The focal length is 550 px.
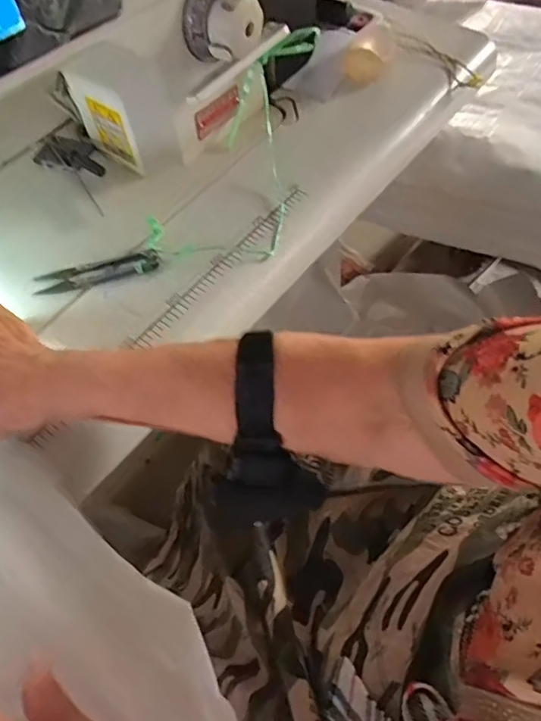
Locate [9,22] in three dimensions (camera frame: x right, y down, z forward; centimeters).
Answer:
(-15.0, -19.5, 31.6)

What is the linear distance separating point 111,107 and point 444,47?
12.04 inches

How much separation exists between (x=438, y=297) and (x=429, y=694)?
68.1cm

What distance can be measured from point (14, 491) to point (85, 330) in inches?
4.89

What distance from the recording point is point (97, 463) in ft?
1.181

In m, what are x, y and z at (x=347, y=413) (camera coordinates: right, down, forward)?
(0.042, 0.029, 0.301)

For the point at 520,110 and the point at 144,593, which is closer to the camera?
the point at 144,593

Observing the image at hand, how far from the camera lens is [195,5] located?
0.399m

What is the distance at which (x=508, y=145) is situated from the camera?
65.0 cm

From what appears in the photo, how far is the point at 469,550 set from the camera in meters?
0.361

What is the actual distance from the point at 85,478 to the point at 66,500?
0.018m

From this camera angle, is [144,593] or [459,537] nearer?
[144,593]

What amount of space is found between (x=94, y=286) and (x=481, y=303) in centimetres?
64.6

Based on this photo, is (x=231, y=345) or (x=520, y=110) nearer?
(x=231, y=345)

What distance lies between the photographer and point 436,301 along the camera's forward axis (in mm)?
894

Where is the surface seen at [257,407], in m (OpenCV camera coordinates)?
(-0.007, 0.026, 0.305)

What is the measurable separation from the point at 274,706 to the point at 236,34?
0.503 m

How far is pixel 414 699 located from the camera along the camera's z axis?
0.301m

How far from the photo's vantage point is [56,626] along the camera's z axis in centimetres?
30.7

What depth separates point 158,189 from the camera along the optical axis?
46.7 centimetres

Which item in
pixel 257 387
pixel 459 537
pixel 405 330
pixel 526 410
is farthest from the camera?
pixel 405 330

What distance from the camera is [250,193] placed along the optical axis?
1.508 feet

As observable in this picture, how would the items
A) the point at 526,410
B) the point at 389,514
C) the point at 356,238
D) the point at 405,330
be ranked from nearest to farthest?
1. the point at 526,410
2. the point at 389,514
3. the point at 405,330
4. the point at 356,238
